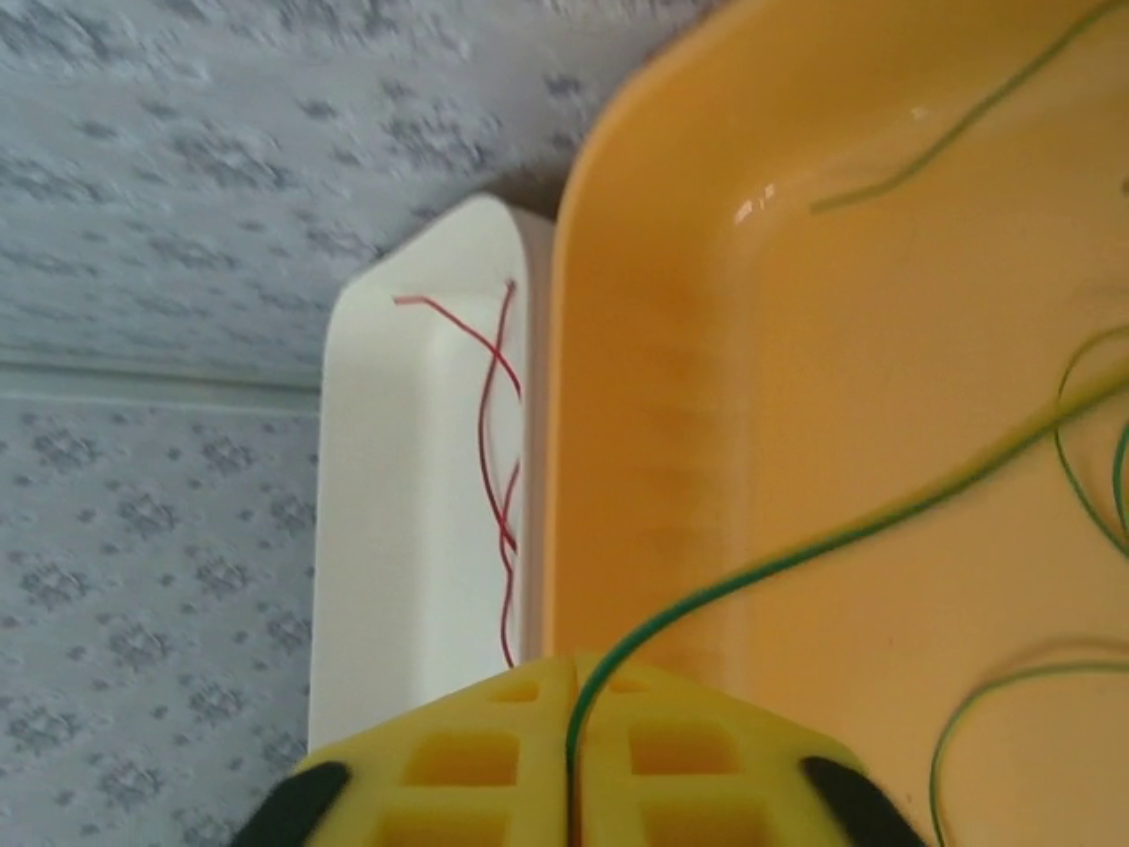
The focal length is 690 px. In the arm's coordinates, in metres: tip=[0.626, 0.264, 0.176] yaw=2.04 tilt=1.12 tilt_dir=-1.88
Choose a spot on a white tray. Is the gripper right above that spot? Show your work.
White tray: at (380, 530)
Spot straight below the gripper: (1040, 632)
Gap right in the picture ≈ -0.370 m
Gap up in the picture ≈ 0.055 m
Picture right, in the arm's axes = (cos(yaw), sin(yaw)) = (cos(2.04), sin(2.04)) = (-0.452, 0.892)
Picture up, in the arm's axes = (-sin(yaw), cos(yaw)) = (-0.892, -0.452)
Move = gap right × picture right + gap up × picture up = -0.370 × (-0.452, 0.892) + 0.055 × (-0.892, -0.452) = (0.118, -0.355) m
New position = tip + move = (0.626, 0.264) + (0.118, -0.355) = (0.744, -0.091) m
Distance to move = √(0.118² + (-0.355)²) = 0.374 m
Lined up (within 0.02 m)? 0.374 ≥ 0.02, so no
